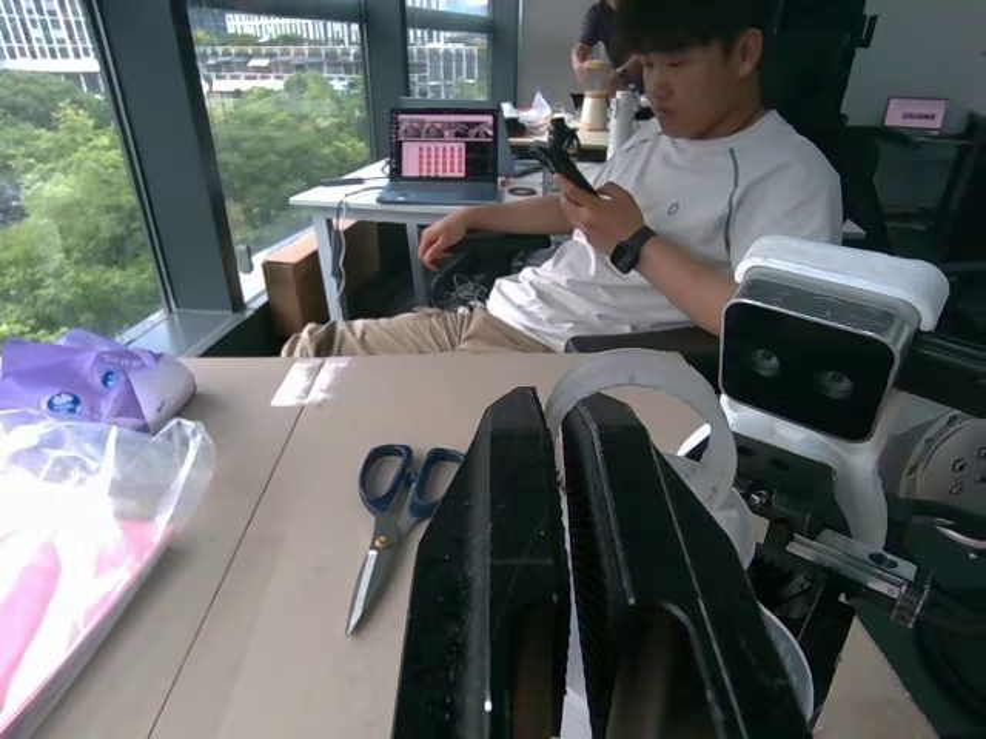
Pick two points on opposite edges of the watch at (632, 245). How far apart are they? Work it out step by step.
Actual size ≈ 6.9 cm
Edges: (617, 269), (645, 227)
Apparent size = √((645 - 617)² + (269 - 227)²) = 50 px
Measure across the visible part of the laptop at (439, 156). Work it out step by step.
Actual size ≈ 25.1 cm
Edges: (390, 156), (496, 156)
Apparent size = 496 - 390 = 106 px
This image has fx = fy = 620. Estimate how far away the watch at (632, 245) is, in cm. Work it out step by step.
Distance from the camera = focal length × actual size / apparent size = 620 × 6.9 / 50 = 85.6 cm
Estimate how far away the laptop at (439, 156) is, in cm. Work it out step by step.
Distance from the camera = focal length × actual size / apparent size = 620 × 25.1 / 106 = 146.8 cm
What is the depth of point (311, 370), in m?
0.633
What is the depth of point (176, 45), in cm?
117.2
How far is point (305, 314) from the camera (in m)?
1.513
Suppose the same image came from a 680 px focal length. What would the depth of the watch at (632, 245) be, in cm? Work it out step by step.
Distance from the camera = focal length × actual size / apparent size = 680 × 6.9 / 50 = 93.8 cm
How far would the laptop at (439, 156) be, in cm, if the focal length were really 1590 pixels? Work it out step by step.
Distance from the camera = focal length × actual size / apparent size = 1590 × 25.1 / 106 = 376.5 cm
